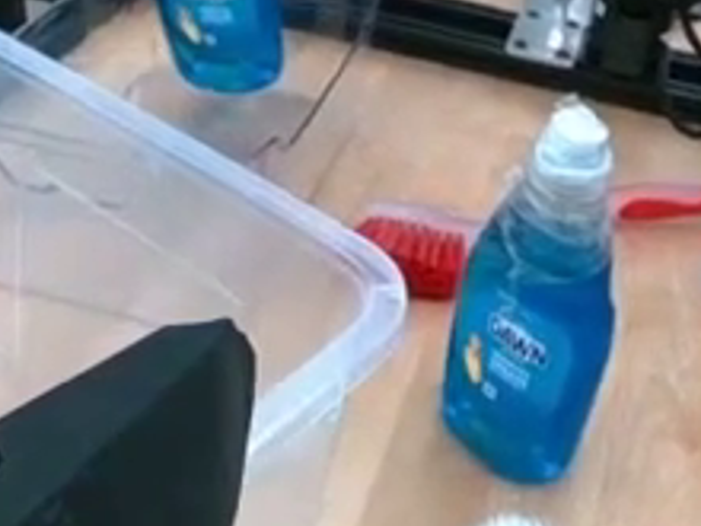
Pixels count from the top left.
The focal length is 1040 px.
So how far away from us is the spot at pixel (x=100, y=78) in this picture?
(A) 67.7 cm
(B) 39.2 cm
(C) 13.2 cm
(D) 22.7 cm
(A)
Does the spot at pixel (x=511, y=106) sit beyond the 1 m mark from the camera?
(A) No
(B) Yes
(A)
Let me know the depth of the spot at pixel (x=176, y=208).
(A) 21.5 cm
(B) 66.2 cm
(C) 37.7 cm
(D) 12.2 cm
(C)
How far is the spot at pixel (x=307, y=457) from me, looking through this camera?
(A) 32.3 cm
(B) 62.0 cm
(A)
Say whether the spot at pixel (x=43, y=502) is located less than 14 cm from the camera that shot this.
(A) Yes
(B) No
(A)
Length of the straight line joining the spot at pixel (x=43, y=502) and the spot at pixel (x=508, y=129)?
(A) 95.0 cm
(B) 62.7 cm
(B)
